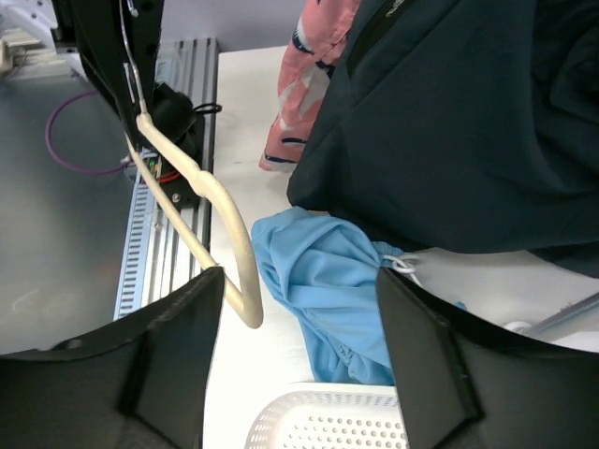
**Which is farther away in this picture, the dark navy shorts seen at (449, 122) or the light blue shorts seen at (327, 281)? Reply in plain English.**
The light blue shorts are more distant.

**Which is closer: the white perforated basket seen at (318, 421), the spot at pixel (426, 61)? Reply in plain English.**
The closer one is the spot at pixel (426, 61).

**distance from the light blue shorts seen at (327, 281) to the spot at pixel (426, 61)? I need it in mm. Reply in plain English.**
It's about 243 mm.

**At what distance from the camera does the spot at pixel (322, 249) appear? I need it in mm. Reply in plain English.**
I'd estimate 419 mm.

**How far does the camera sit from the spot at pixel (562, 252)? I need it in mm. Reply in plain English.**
Estimated at 473 mm.

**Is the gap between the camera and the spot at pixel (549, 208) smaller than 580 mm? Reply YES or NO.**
YES

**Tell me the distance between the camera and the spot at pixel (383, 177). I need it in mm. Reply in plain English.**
That's 379 mm.

